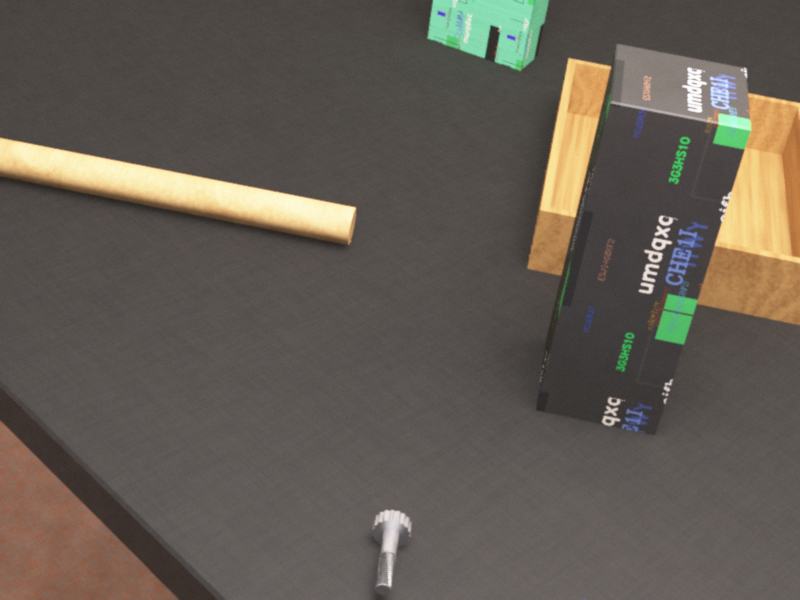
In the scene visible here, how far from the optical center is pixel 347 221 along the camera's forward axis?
0.882m

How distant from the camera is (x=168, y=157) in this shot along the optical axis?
96.0 centimetres

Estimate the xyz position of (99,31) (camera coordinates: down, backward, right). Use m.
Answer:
(-0.217, -1.103, -0.243)

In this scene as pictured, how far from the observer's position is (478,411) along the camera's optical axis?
0.779 m

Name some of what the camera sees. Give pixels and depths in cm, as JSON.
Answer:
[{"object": "bolt", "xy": [390, 538], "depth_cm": 67.1}]

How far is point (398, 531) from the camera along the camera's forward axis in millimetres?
678

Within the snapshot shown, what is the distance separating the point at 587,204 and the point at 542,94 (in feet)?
1.396

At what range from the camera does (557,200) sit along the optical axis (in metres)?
0.973

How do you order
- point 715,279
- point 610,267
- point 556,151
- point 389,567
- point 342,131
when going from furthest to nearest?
point 342,131, point 556,151, point 715,279, point 610,267, point 389,567

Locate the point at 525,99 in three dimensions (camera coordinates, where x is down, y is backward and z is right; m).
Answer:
(-0.162, -1.100, 0.101)

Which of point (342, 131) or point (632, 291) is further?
point (342, 131)

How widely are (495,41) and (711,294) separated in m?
0.349

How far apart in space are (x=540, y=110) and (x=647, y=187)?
1.339 feet

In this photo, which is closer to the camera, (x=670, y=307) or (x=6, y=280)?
(x=670, y=307)

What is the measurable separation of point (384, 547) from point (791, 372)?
0.317 m

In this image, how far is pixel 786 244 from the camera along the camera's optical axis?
964 millimetres

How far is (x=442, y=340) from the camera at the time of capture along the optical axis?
0.828m

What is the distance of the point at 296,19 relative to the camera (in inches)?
45.96
